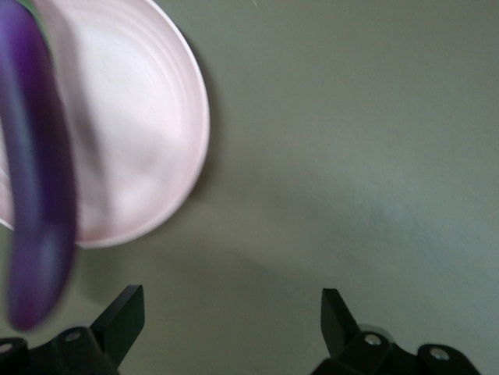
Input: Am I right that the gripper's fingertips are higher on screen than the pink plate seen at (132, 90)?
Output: No.
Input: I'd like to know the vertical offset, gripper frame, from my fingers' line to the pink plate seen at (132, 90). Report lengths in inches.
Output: Go 5.2 inches up.
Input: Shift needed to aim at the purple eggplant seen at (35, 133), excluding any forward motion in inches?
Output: Go 4.9 inches to the left and 3.8 inches up.
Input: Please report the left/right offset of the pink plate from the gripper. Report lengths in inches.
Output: 3.2 inches to the left, approximately.
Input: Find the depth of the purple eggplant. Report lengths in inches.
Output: About 7.3 inches from the camera.
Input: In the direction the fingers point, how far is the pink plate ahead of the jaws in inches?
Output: 3.0 inches forward.
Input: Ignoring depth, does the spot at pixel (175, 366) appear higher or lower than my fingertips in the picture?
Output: In the picture, the spot at pixel (175, 366) appears lower than the fingertips.
